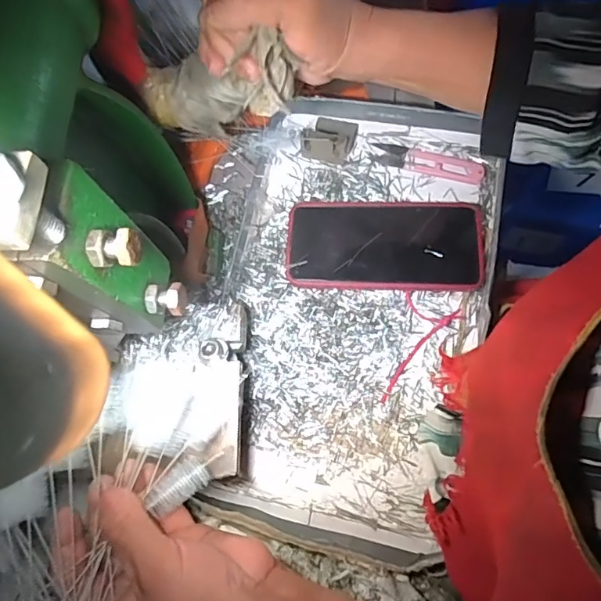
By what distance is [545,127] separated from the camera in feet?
1.085

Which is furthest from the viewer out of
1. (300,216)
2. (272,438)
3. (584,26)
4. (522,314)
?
(300,216)

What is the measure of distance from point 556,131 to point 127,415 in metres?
0.332

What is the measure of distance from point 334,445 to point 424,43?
284 millimetres

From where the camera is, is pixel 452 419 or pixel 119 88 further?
pixel 119 88

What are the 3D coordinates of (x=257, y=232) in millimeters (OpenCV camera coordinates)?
(-39, -60, 451)

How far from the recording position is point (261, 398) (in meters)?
0.403

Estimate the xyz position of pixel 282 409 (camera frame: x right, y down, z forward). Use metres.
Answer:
(-0.014, 0.086, 0.399)

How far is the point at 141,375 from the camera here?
0.333 metres

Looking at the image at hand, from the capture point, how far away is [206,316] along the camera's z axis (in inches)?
14.25

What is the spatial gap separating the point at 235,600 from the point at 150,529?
5.8 cm

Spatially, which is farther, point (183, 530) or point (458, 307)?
point (458, 307)

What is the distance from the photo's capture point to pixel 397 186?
17.98 inches

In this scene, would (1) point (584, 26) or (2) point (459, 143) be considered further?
(2) point (459, 143)

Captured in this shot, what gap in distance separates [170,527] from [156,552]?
5.7 cm

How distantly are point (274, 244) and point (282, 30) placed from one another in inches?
7.63

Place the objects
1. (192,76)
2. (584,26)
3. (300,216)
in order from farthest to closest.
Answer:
(300,216) > (192,76) > (584,26)

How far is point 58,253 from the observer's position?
0.559ft

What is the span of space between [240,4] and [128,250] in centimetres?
16.3

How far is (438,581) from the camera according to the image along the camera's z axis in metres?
0.358

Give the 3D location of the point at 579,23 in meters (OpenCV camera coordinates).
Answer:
(0.166, -0.165, 0.300)

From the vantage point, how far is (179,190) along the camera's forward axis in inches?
16.09

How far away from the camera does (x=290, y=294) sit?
421mm
